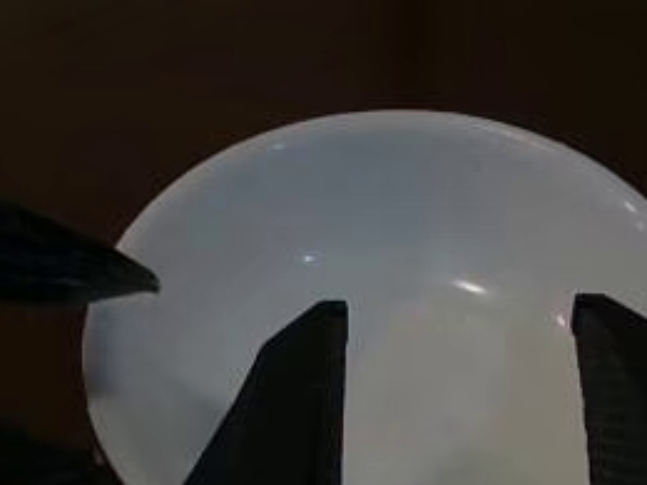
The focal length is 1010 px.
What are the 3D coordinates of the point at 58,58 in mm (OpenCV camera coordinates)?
(-102, -71, 387)

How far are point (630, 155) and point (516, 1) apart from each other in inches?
4.13

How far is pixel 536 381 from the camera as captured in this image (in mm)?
260

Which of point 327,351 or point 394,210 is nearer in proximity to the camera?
point 327,351

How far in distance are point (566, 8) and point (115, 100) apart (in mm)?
182

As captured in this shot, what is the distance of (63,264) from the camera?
0.698 ft

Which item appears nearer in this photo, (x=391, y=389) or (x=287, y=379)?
(x=287, y=379)

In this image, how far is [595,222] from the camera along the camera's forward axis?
27.5 centimetres

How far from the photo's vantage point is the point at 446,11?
40.2 cm

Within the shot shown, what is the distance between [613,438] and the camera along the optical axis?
9.1 centimetres

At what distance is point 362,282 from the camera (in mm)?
282

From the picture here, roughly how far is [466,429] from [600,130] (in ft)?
0.447

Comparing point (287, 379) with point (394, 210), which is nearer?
point (287, 379)

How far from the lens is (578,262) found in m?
0.273

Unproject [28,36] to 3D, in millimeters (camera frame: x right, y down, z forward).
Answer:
(-117, -82, 399)

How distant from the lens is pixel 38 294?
0.216m

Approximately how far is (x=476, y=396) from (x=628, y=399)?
0.567 feet

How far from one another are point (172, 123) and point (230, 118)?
20mm

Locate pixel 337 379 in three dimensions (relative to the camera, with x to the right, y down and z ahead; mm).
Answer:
(1, 12, 92)

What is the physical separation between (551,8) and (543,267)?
16.2 centimetres

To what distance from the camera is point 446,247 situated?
0.285m
